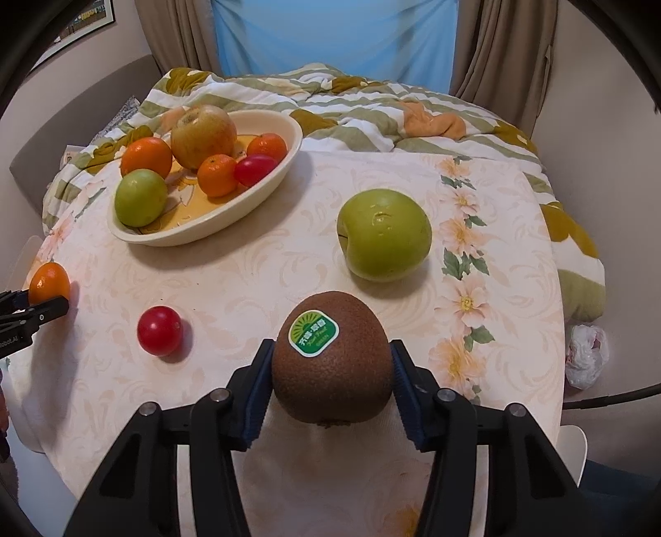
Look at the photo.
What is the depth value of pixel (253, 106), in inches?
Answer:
26.8 inches
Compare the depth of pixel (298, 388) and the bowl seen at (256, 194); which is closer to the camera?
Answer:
Pixel (298, 388)
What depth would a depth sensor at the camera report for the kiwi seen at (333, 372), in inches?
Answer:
3.4 inches
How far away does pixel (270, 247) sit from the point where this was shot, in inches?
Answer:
6.8 inches
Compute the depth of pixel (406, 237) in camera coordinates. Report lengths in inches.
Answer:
4.9 inches
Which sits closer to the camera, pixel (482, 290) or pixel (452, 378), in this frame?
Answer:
Pixel (452, 378)
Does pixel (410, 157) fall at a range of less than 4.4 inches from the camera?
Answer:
No
